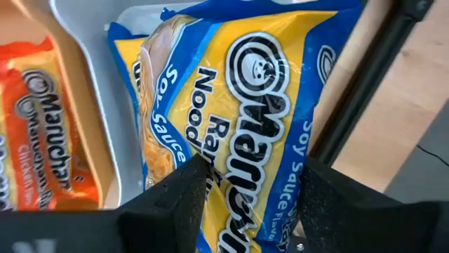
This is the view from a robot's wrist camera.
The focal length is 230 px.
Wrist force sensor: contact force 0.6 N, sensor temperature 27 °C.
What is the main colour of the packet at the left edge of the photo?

Orange-red

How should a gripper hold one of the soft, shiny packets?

Gently, without puncturing it

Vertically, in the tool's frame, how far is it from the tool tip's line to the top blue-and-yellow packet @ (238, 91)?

Up: 0.038 m.

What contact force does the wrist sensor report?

The wrist sensor reports a contact force of 0.6 N.

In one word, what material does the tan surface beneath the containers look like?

Wood

